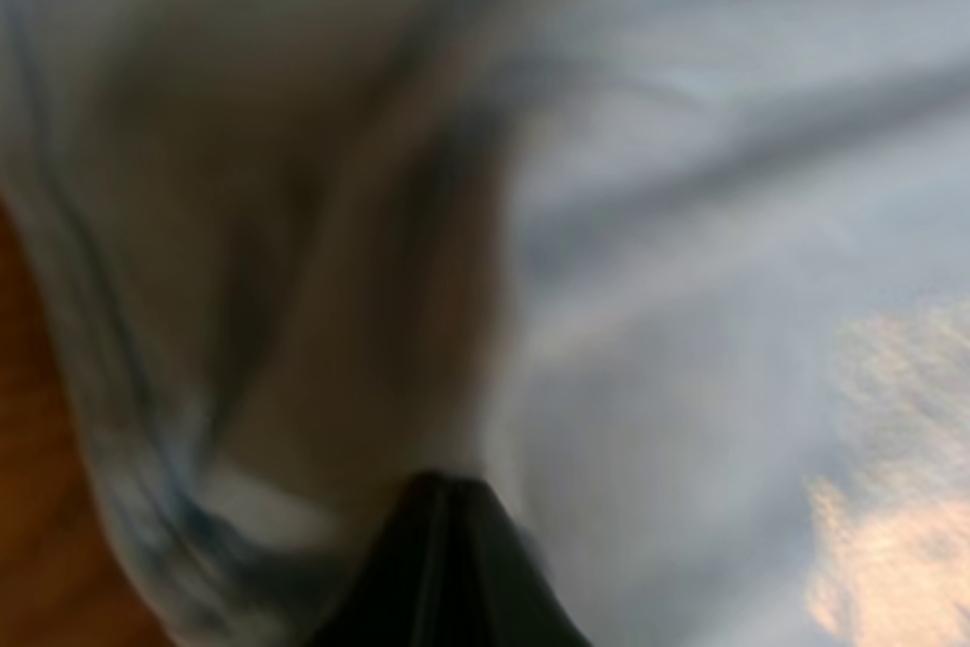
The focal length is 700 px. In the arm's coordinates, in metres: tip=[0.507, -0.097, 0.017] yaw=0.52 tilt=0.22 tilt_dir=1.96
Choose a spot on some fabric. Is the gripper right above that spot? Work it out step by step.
Fabric: at (574, 184)
Going straight down, the gripper lands at: (447, 461)
Gap right in the image ≈ 0.018 m
Gap up in the image ≈ 0.043 m
Image right, in the arm's axes = (cos(yaw), sin(yaw)) = (cos(0.52), sin(0.52)) = (0.868, 0.497)
Image up, in the arm's axes = (-sin(yaw), cos(yaw)) = (-0.497, 0.868)
Move = gap right × image right + gap up × image up = 0.018 × (0.868, 0.497) + 0.043 × (-0.497, 0.868) = (-0.006, 0.046) m
New position = tip + move = (0.507, -0.097) + (-0.006, 0.046) = (0.501, -0.051) m
Length of the move = √((-0.006)² + 0.046²) = 0.046 m
Lined up (within 0.02 m)? 0.046 ≥ 0.02, so no
